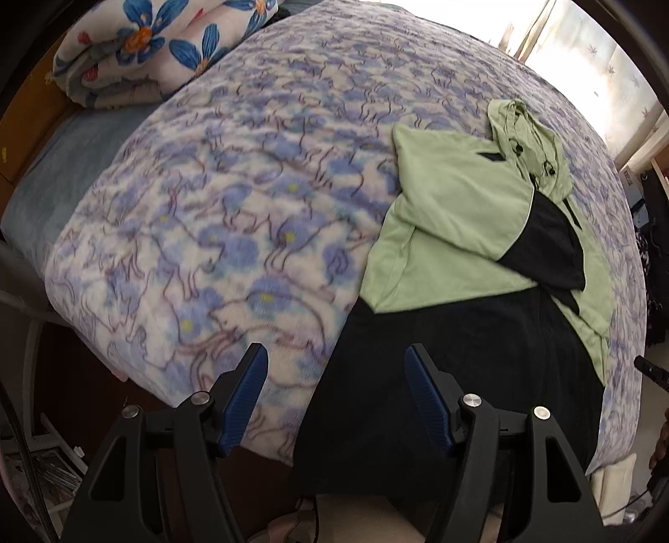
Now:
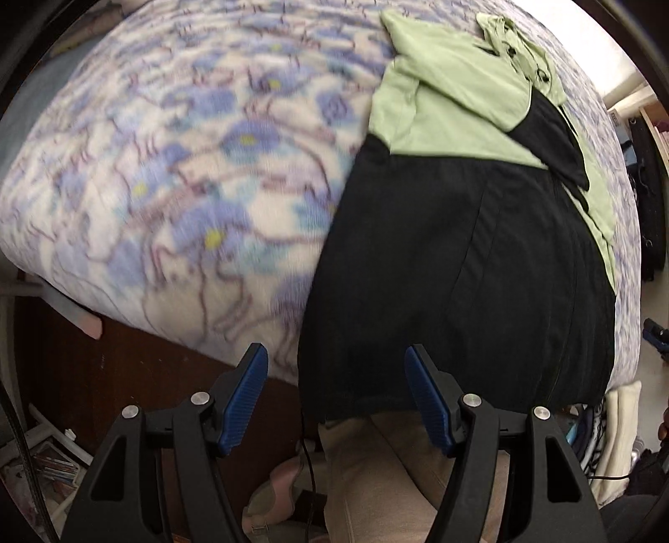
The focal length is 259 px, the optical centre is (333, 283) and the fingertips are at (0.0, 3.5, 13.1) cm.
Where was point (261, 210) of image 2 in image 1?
[275, 361]
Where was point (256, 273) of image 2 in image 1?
[269, 404]
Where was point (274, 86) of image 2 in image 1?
[289, 240]
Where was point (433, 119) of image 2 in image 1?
[421, 269]
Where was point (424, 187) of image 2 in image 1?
[397, 343]
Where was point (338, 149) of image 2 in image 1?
[336, 307]
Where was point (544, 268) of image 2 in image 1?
[505, 393]
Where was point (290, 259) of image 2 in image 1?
[292, 398]
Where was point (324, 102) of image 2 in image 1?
[329, 258]
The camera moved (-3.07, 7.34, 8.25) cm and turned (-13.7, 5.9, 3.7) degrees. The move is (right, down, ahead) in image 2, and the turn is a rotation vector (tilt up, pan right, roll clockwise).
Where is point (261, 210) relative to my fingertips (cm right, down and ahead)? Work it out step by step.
In image 1: (275, 361)
Lens distortion: too large to triangulate
Depth ≈ 17.3 cm
Right of the camera ≈ -5.1 cm
Down from the camera ≈ -5.1 cm
Offset = (right, down, depth) - fingertips = (-5.1, -5.1, 17.3) - (0.0, 3.5, 13.1) = (-5.1, -8.6, 4.2) cm
Is that point where the fingertips would close? no
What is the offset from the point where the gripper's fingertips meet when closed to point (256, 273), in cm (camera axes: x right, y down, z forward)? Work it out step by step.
In image 1: (269, 404)
Lens distortion: too large to triangulate
Depth ≈ 17.2 cm
Right of the camera ≈ -5.3 cm
Down from the camera ≈ -0.7 cm
Offset = (right, down, depth) - fingertips = (-5.3, -0.7, 17.2) - (0.0, 3.5, 13.1) = (-5.3, -4.2, 4.1) cm
Is that point where the fingertips would close? no
